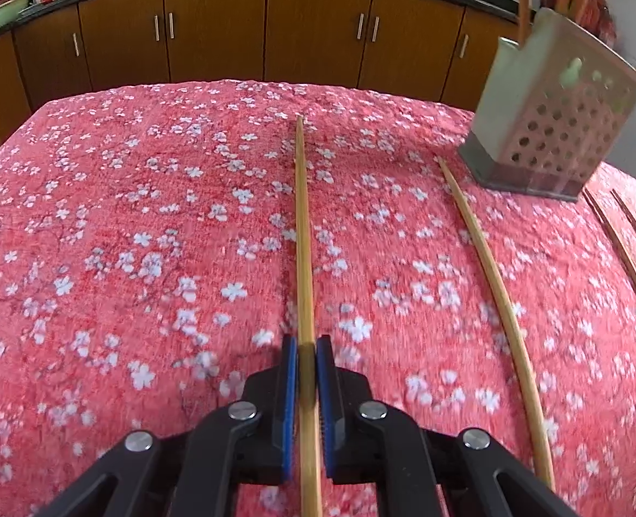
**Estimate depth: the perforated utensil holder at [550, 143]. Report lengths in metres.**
0.195 m

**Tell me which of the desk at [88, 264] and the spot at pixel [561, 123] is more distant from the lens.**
The spot at pixel [561, 123]

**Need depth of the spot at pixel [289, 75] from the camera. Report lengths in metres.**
1.171 m

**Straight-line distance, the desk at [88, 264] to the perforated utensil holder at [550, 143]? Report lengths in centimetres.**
30.8 cm

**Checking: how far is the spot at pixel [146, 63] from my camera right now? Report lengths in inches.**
40.5 in

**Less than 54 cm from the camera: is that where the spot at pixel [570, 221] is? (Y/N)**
Y

